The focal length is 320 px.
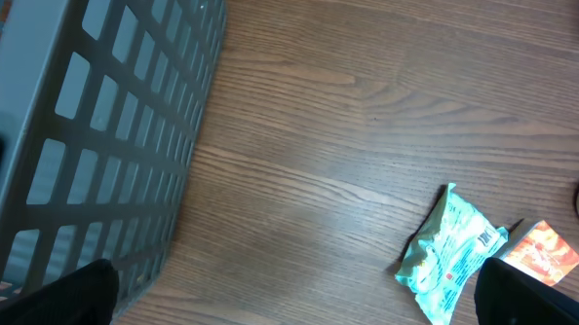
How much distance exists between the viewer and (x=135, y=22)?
15.9 centimetres

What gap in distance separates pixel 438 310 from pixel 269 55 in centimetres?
32.4

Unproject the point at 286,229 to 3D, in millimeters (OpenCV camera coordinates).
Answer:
(-4, 73, 347)

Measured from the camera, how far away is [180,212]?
1.159 feet

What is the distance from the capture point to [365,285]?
13.22 inches

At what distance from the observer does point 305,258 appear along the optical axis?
0.342 m

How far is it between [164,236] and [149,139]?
0.133m

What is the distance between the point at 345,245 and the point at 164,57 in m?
0.253

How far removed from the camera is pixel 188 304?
1.116 ft

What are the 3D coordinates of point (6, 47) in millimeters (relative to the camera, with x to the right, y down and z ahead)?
(-92, -38, 102)

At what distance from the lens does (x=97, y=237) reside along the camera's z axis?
17.1 cm

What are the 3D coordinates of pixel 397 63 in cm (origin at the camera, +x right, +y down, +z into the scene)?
(12.5, -11.4, 36.8)

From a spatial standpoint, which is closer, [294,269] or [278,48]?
[294,269]

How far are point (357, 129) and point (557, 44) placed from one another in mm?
251

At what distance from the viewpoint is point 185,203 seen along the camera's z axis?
0.354 m

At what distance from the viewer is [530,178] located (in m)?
0.345

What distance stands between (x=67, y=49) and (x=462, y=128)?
366 mm

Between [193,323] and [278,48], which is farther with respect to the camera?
[278,48]

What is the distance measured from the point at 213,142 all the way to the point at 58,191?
0.237m

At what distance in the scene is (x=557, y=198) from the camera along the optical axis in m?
0.341

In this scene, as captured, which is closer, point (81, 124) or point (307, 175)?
point (81, 124)
